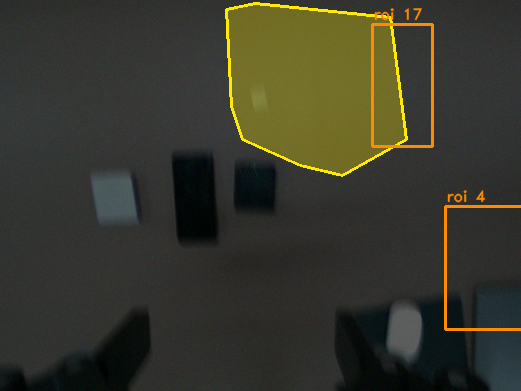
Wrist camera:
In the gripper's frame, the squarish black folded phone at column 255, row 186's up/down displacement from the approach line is 5 centimeters up.
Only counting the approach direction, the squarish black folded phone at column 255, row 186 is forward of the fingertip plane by 39 centimeters.
